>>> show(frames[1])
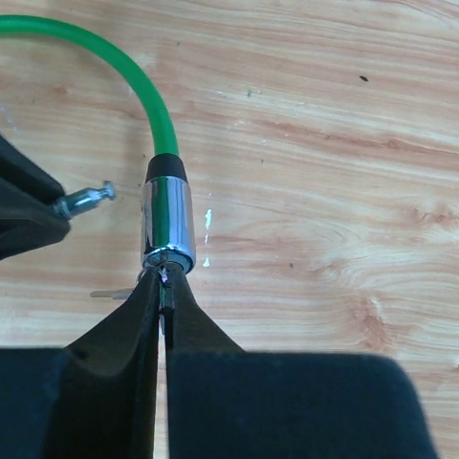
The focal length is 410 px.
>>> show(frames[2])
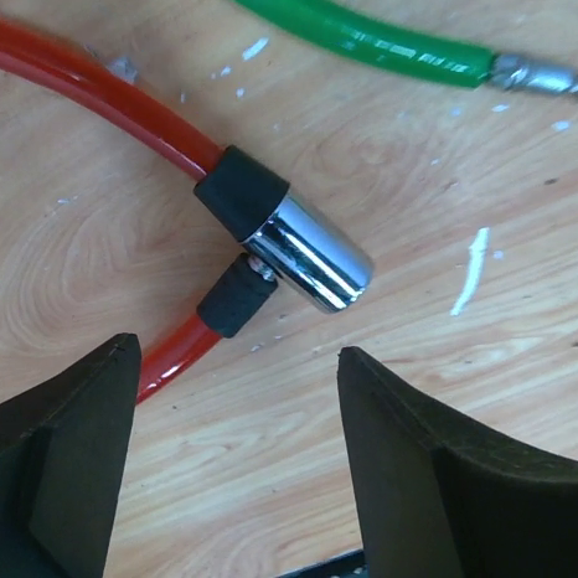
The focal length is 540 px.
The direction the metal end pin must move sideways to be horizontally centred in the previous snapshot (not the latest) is right.
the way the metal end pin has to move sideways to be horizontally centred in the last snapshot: left.
